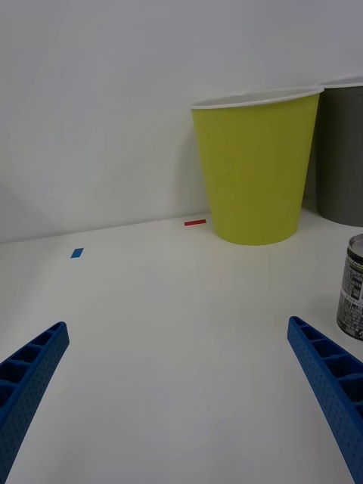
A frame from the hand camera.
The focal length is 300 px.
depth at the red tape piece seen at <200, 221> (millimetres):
629
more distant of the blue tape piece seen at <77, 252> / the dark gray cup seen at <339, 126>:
blue tape piece
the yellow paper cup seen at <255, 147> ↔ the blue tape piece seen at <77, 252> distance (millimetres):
387
